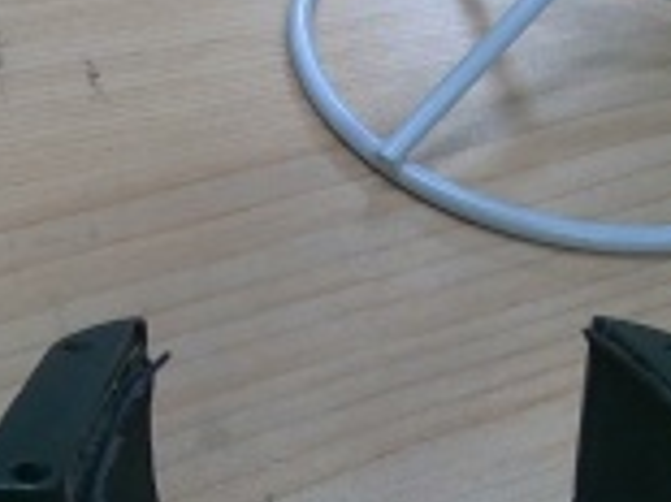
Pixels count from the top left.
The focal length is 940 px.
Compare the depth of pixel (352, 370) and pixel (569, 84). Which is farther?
pixel (569, 84)

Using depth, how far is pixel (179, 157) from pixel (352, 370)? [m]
about 0.065m

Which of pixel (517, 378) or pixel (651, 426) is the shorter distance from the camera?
pixel (651, 426)

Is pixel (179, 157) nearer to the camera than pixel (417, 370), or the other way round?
pixel (417, 370)

